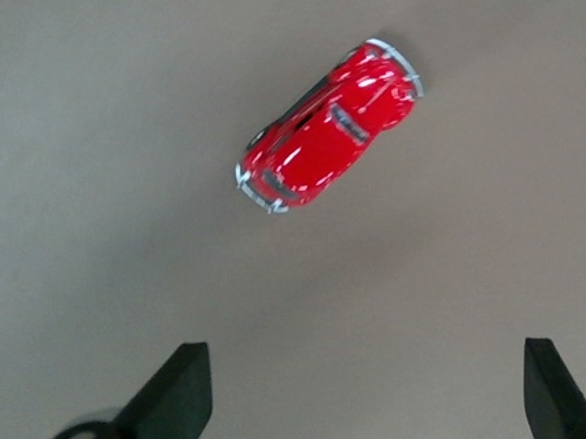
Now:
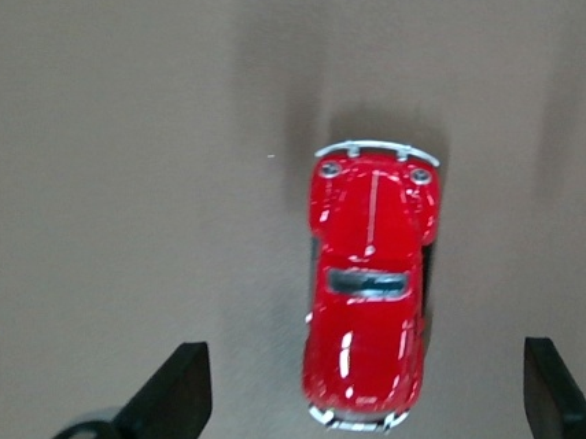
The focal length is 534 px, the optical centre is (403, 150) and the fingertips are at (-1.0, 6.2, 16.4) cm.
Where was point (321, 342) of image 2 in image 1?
[289, 135]
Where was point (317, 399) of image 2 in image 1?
[249, 161]
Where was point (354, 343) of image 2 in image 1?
[309, 149]
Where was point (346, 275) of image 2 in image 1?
[341, 113]
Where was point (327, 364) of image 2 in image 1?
[283, 149]
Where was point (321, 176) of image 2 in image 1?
[364, 54]
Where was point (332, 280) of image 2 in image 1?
[332, 110]
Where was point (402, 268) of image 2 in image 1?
[373, 128]
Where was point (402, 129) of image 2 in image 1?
[416, 61]
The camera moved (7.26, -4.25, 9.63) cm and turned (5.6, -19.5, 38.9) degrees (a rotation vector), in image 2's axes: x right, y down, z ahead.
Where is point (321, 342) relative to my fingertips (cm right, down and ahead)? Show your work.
Match in image 1: (289, 135)
Lens distortion: small
Without the rotation = (289, 135) rotated by (-5.6, 19.5, -38.9) degrees = (492, 198)
Disparity in x = 492 - 321 = 171 px
Pixels from centre = 492 - 403 = 89 px
Depth = (focal length * move right - pixels from centre * move ahead) / disparity = (534 * 7.26 - 89 * 9.63) / 171 = (3876.84 - 857.07) / 171 = 3019.77 / 171 = 17.7 cm
Right of the camera = (x - centre x) * depth / focal length = (321 - 403) * 17.7 / 534 = -2.7 cm
Down from the camera = (y - centre y) * depth / focal length = (342 - 150) * 17.7 / 534 = 6.4 cm
Offset = (right, down, depth) - fingertips = (-2.7, 6.4, 17.7) - (-1.0, 6.2, 16.4) = (-1.7, 0.2, 1.3) cm
Between the fingers? maybe
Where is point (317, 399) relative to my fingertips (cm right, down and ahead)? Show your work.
Match in image 1: (249, 161)
Lens distortion: small
Without the rotation = (249, 161) rotated by (-5.6, 19.5, -38.9) degrees = (478, 243)
Disparity in x = 478 - 317 = 161 px
Pixels from centre = 478 - 403 = 75 px
Depth = (focal length * move right - pixels from centre * move ahead) / disparity = (534 * 7.26 - 75 * 9.63) / 161 = (3876.84 - 722.25) / 161 = 3154.59 / 161 = 19.6 cm
Right of the camera: about -3.2 cm
Down from the camera: about 9.3 cm
Offset = (right, down, depth) - fingertips = (-3.2, 9.3, 19.6) - (-1.0, 6.2, 16.4) = (-2.2, 3.1, 3.2) cm
Between the fingers? no
